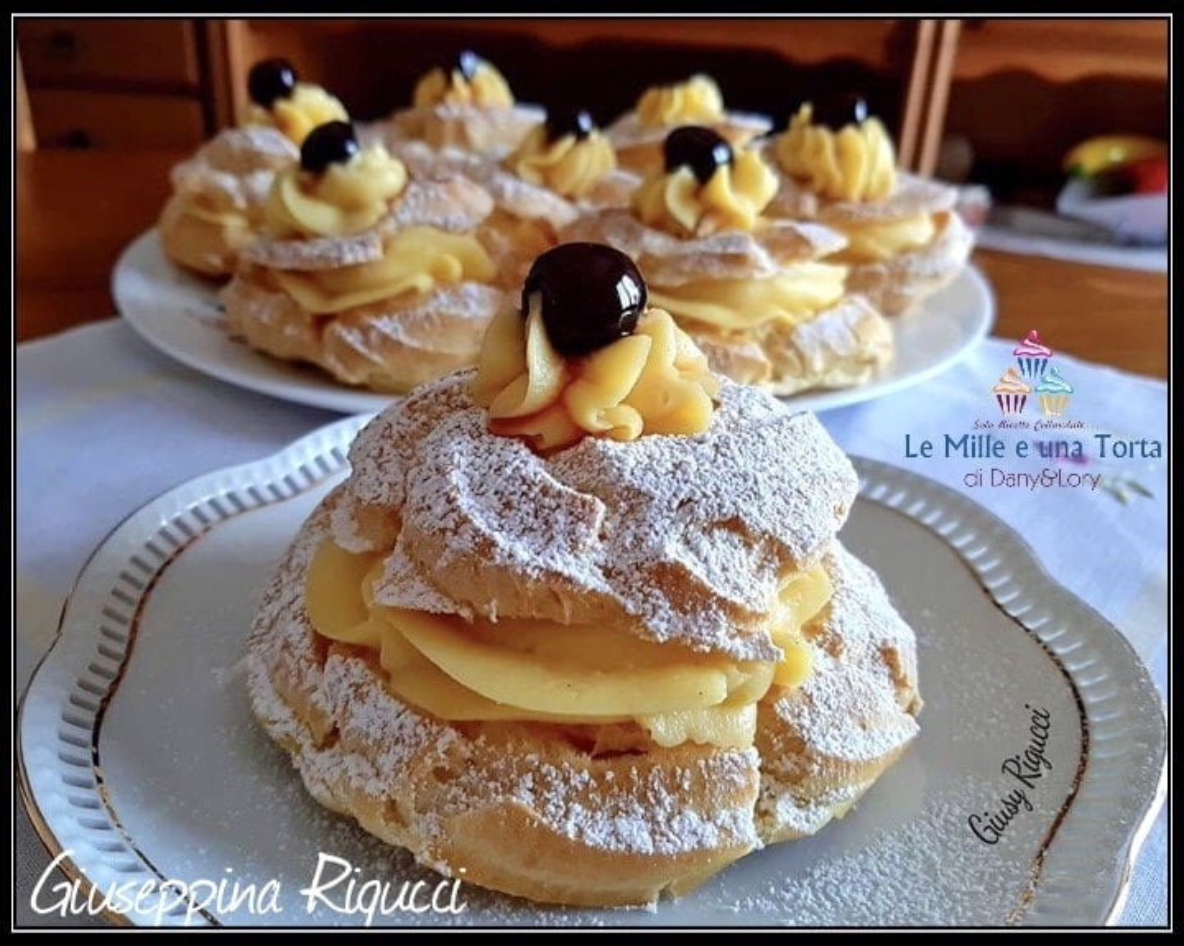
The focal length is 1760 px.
> Do you think the piped cream swirl located at <594, 382> or the white ceramic plate located at <890, 862> is bigger in real life? Reply in plain English.
I think the white ceramic plate.
> Any idea how wide the zeppola pastry located at <582, 614> is? Reply in plain English.
Best guess: 9.3cm.
> the glossy black cherry located at <586, 296> how wide
Reply in plain English.
Around 1.8cm, I'd say.
> What distance is there between the glossy black cherry located at <586, 296> and the piped cream swirl located at <594, 382>? Reply in plain English.
I'd say 1.2cm.
> At what distance from the camera does the glossy black cherry located at <586, 296> appear? Reply in plain English.
Roughly 25.3cm from the viewpoint.
> Measure how far the zeppola pastry located at <582, 614> and the white ceramic plate located at <890, 862> are from each other. Reply in plain English.
About 5.6cm.
